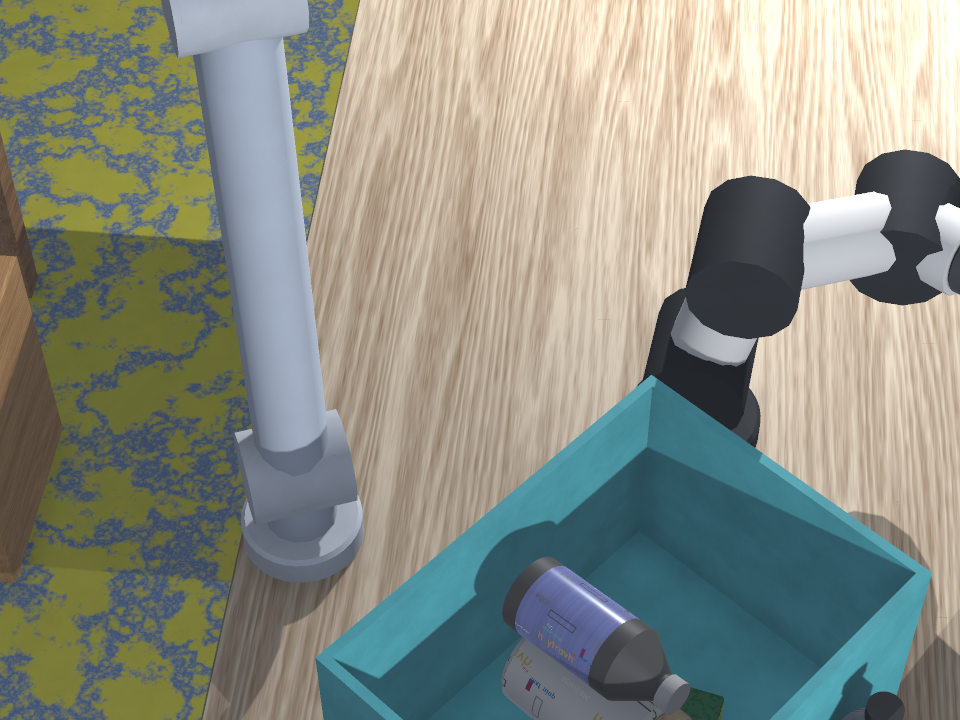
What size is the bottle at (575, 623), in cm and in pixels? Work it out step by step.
True span ≈ 17.0 cm
Endpoints: (516, 579), (682, 703)
Span in pixels = √((682 − 516)² + (703 − 579)²) = 207 px
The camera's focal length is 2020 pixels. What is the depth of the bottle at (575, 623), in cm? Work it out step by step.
Distance from the camera = focal length × true span ÷ span in pixels = 2020 × 17.0 ÷ 207 = 165.9 cm
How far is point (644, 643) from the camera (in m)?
1.609
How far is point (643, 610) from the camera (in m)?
1.863
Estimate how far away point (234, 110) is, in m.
1.483
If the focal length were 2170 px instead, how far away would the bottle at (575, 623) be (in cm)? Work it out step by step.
Distance from the camera = focal length × true span ÷ span in pixels = 2170 × 17.0 ÷ 207 = 178.2 cm
